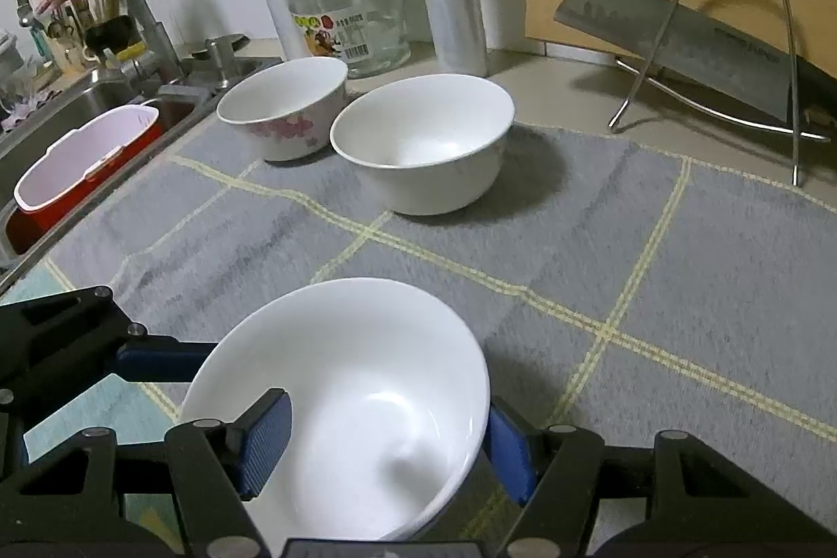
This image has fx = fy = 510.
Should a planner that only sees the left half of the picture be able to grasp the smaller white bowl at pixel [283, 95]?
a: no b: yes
b
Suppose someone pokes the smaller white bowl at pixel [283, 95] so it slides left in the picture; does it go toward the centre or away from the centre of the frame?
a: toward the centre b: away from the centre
b
